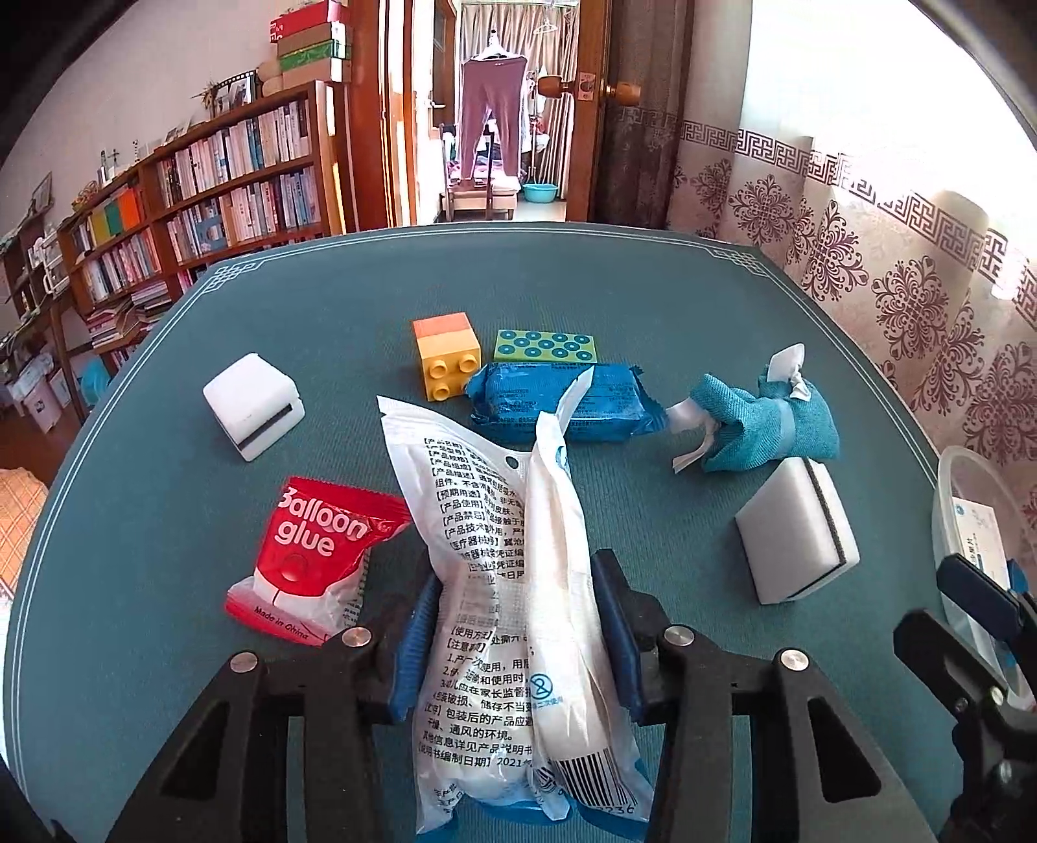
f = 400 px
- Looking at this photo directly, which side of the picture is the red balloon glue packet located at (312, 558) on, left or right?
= left
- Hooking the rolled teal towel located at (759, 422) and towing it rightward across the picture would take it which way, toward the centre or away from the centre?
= away from the centre
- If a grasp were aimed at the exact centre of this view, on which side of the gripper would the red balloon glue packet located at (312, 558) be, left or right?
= left
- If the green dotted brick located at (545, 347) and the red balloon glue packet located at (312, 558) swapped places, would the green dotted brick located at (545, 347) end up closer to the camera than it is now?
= yes
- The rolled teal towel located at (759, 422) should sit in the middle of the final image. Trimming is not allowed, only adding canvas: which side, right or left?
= right
